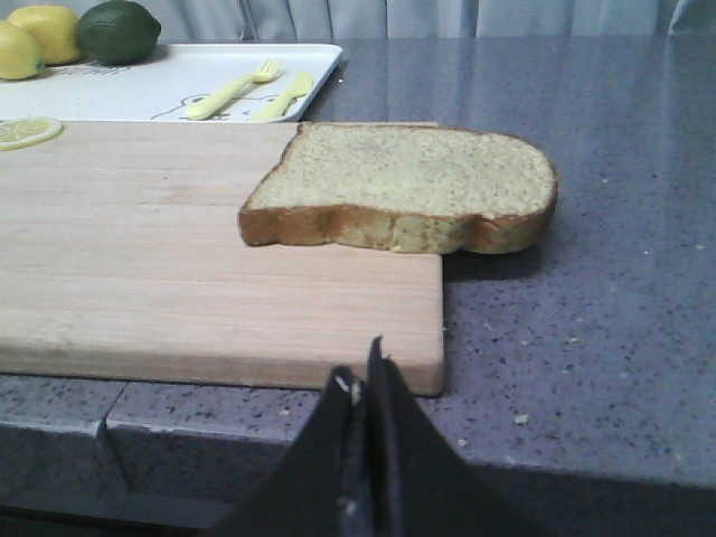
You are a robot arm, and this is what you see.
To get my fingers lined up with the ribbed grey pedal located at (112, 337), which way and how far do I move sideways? can't see any ribbed grey pedal
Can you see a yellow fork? yes
